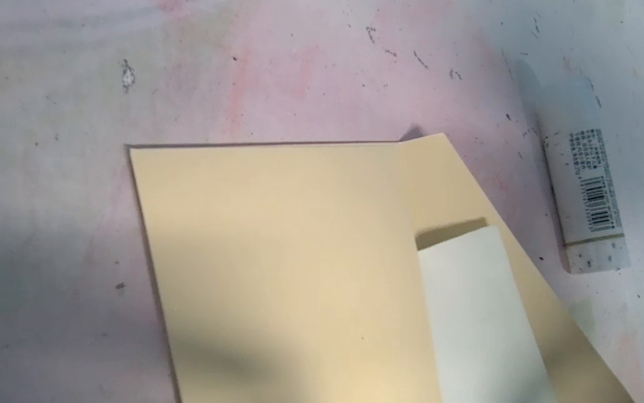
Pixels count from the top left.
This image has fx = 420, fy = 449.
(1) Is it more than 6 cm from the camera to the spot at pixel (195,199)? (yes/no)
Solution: yes
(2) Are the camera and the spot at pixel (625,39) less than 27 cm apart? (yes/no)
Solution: no
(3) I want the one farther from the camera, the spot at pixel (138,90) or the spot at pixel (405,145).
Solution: That's the spot at pixel (405,145).
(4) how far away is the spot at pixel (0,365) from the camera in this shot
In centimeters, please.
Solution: 7.8 cm from the camera.
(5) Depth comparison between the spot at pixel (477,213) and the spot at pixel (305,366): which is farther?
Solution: The farther one is the spot at pixel (477,213).
